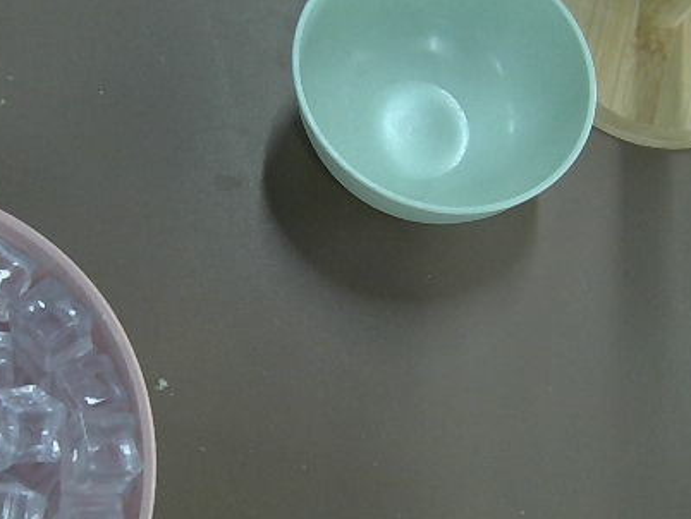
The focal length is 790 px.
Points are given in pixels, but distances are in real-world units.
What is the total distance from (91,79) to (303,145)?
4.23 inches

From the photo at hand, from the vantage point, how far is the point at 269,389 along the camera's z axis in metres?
0.353

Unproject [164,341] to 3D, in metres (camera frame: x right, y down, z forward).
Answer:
(-0.082, 0.037, 0.353)

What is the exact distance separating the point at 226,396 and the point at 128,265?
0.076 meters

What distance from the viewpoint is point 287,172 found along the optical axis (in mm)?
387

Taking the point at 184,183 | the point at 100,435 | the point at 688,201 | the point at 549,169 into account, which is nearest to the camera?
the point at 100,435

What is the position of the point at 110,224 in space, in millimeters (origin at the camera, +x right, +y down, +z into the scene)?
(-109, -16, 366)

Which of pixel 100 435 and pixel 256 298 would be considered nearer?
pixel 100 435

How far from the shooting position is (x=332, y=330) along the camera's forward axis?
1.200 feet

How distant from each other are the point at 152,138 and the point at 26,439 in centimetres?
16.4

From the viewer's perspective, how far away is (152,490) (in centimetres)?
24.5

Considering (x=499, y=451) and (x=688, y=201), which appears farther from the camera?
(x=688, y=201)

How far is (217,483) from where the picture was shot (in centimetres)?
33.7

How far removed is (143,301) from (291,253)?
2.83 inches

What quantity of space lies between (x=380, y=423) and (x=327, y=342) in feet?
0.144

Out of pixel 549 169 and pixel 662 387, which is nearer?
pixel 549 169

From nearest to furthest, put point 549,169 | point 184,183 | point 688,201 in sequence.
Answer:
point 549,169, point 184,183, point 688,201

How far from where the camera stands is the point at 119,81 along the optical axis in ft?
1.277

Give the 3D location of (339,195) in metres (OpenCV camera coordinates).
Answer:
(-0.003, -0.031, 0.388)

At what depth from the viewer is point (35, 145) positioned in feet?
1.223

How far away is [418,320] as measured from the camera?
0.374 metres

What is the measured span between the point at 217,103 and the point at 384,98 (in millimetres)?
82

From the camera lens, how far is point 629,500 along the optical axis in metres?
0.362
